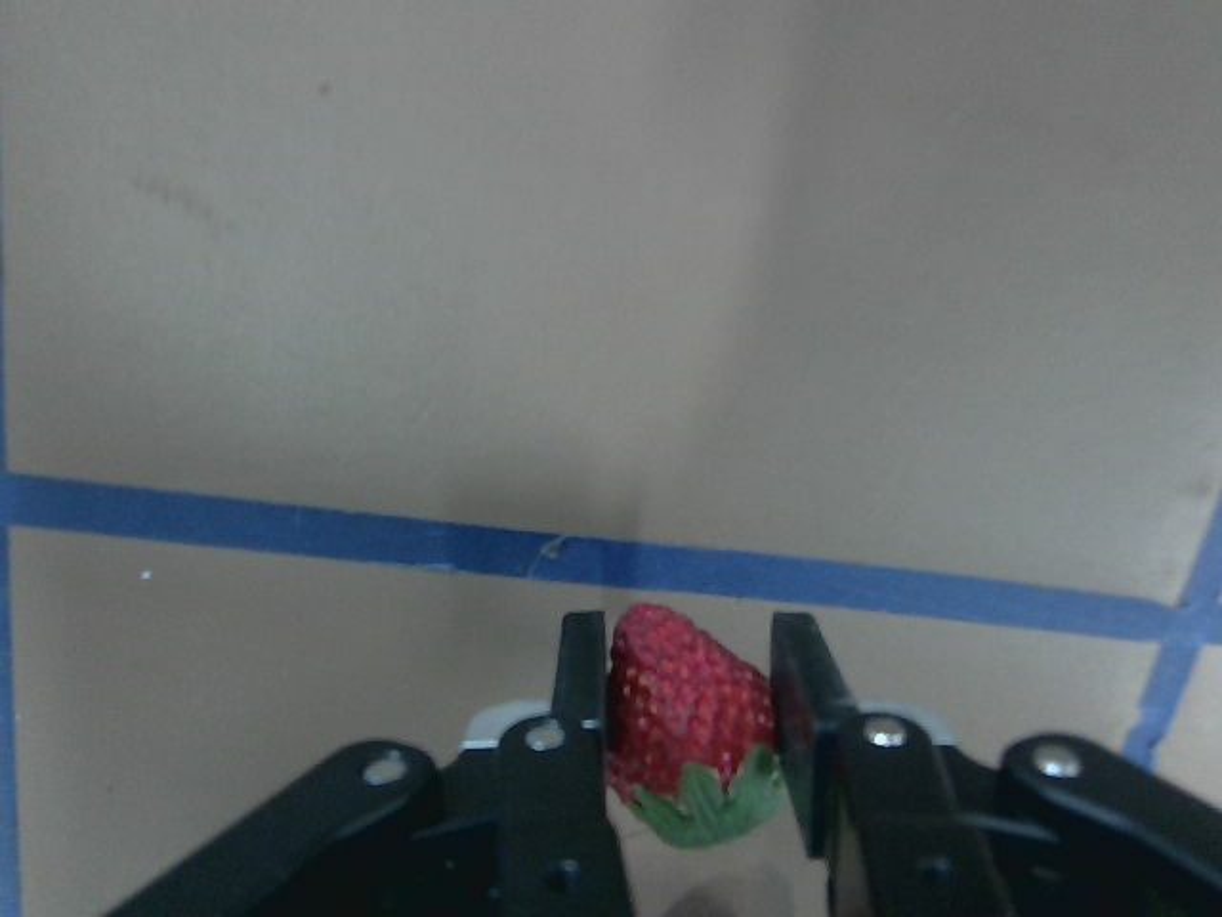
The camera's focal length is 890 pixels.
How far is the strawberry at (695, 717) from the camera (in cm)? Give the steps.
Actual size ≈ 3.5 cm
Opposite edges: (695, 627), (695, 847)
Size in the image = 847 − 627 = 220 px
Distance = focal length × actual size / size in the image = 890 × 3.5 / 220 = 14.2 cm
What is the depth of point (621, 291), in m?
0.156
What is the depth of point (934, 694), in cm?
18.8
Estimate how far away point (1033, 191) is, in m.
0.159
